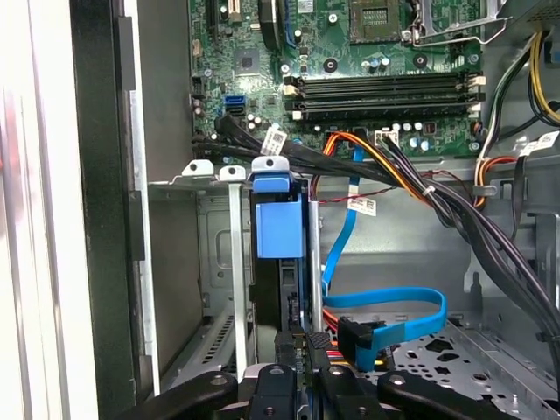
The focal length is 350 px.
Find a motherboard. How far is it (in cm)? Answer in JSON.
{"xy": [311, 69], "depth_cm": 29.7}
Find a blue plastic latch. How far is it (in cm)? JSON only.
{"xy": [278, 219], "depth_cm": 16.4}
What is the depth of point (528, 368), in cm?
23.1
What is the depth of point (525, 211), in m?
0.243
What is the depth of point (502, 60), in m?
0.296
